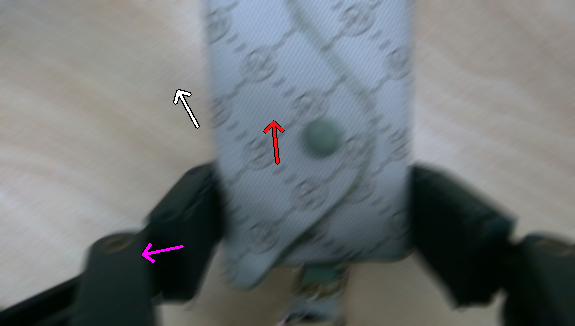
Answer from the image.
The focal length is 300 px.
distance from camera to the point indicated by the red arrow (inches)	3.0
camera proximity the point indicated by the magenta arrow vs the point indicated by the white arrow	point indicated by the magenta arrow
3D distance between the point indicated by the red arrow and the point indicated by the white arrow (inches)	2.0
